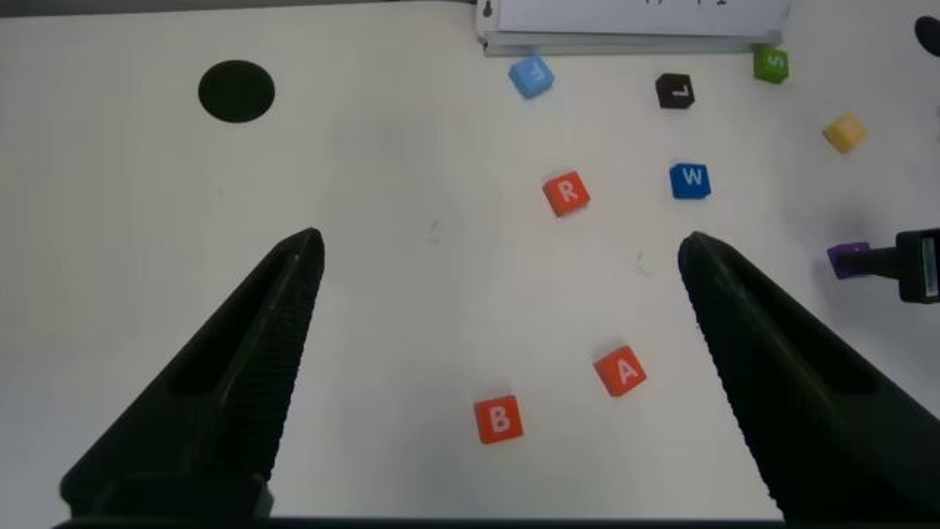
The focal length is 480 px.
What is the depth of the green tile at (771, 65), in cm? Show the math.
Real size ≈ 3.8 cm
Edges: (771, 46), (771, 83)
Apparent size = 83 - 46 = 37 px
Depth = focal length * real size / apparent size = 480 * 3.8 / 37 = 49.3 cm
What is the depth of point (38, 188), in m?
0.34
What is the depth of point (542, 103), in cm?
44.0
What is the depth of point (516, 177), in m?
0.41
